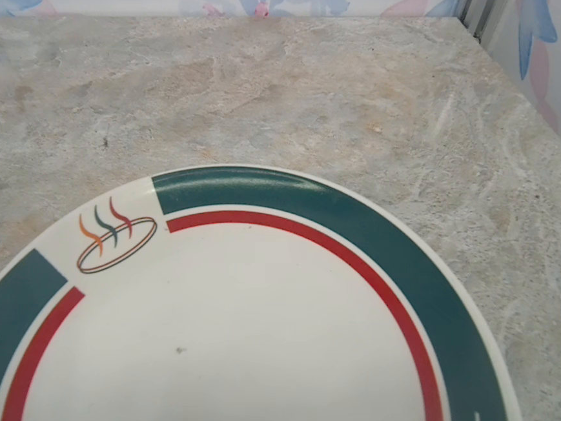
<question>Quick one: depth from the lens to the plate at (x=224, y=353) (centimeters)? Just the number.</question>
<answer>15.7</answer>
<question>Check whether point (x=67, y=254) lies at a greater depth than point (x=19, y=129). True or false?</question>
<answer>false</answer>
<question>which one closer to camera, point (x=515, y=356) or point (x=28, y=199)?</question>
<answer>point (x=515, y=356)</answer>
